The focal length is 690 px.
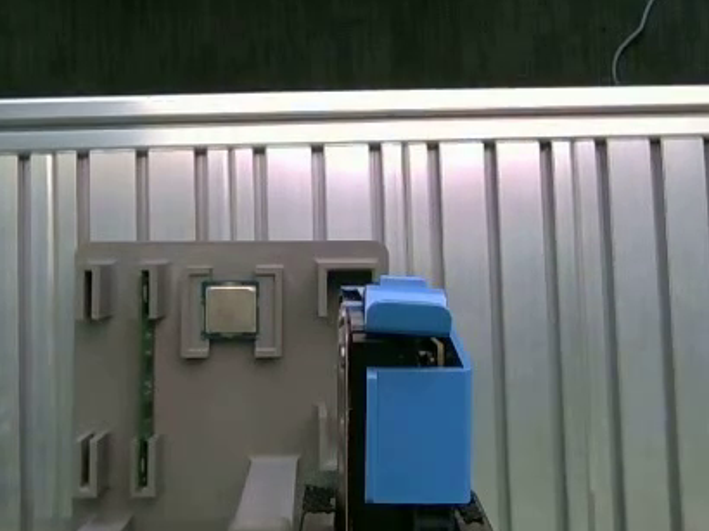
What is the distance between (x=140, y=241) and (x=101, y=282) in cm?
3.9

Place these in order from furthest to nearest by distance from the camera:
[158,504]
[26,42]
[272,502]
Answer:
[26,42] → [158,504] → [272,502]

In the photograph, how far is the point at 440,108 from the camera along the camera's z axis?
0.463 m

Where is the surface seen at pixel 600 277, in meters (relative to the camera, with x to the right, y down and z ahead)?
(0.170, 0.008, 0.474)

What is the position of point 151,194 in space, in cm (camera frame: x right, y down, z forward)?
(-13.6, -4.8, 45.3)

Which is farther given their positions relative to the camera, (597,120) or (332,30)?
(332,30)

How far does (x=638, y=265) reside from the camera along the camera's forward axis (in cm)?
47.4

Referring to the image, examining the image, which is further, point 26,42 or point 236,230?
point 26,42

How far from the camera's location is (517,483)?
1.542 feet

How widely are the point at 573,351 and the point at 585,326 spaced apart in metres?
0.020

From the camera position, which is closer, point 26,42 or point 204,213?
point 204,213

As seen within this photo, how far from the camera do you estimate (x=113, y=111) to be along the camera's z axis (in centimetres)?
45.0

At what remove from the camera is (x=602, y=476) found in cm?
47.3

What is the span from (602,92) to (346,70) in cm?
85.6

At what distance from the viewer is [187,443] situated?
449 millimetres

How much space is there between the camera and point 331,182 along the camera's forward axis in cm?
46.1

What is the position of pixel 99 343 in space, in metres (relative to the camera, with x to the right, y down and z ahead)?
(-0.165, 0.050, 0.446)

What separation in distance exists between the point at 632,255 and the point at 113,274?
0.350 metres

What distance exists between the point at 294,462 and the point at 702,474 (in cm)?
28.0

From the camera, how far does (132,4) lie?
1.246 metres

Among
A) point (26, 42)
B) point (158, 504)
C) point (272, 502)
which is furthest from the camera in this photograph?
point (26, 42)

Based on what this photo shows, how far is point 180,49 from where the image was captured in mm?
1251

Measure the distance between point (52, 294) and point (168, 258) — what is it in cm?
8.1
